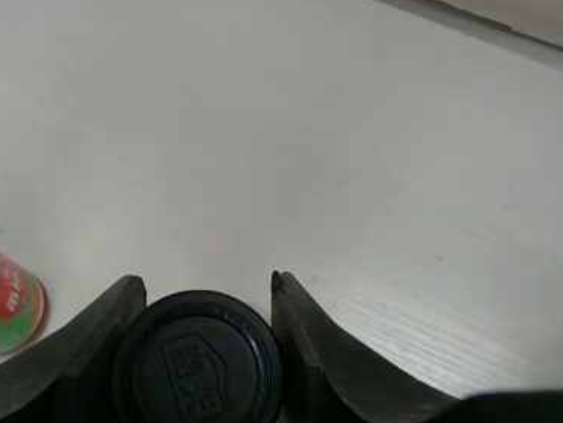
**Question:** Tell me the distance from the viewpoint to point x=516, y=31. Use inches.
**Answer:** 17.3 in.

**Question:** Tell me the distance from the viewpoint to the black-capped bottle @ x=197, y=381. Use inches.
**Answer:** 4.2 in.

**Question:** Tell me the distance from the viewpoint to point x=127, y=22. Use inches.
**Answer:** 17.1 in.

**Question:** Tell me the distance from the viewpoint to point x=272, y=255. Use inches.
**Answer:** 14.7 in.

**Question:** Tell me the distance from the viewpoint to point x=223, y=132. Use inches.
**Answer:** 15.9 in.

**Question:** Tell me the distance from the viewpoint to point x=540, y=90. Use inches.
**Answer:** 16.5 in.

